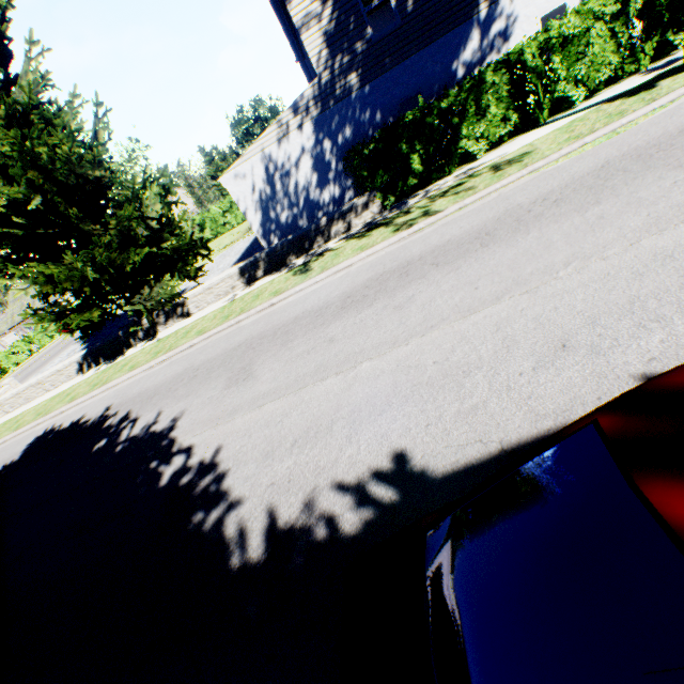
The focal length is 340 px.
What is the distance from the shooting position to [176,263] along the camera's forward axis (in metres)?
12.7

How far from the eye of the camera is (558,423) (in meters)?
2.82

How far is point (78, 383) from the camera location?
12859mm

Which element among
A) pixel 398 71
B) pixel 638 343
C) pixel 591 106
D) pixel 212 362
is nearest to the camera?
pixel 638 343

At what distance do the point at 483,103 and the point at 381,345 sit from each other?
905cm

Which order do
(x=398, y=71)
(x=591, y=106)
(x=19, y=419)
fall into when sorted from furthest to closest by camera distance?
1. (x=19, y=419)
2. (x=398, y=71)
3. (x=591, y=106)

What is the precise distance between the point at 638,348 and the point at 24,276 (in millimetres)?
15554

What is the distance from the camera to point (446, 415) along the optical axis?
3.44m

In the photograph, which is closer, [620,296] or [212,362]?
[620,296]

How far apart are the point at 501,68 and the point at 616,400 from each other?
1213 cm

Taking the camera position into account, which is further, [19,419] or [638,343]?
[19,419]

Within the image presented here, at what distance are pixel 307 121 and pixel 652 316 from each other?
42.4ft

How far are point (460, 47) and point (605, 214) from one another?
10.5 meters

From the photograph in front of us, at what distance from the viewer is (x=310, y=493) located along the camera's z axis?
11.5ft

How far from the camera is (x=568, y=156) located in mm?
7395

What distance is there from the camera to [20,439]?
1086cm

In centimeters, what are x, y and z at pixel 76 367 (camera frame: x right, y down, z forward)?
(-1062, 100, 1368)

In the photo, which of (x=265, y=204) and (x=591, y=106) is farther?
(x=265, y=204)

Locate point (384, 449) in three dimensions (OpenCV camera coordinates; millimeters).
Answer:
(430, 1093, 3480)

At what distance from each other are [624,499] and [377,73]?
14.7 metres

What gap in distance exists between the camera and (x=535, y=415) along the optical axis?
2973mm

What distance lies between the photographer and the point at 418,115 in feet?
32.8

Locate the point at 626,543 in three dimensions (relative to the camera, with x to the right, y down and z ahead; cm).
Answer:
(72, 51, 86)
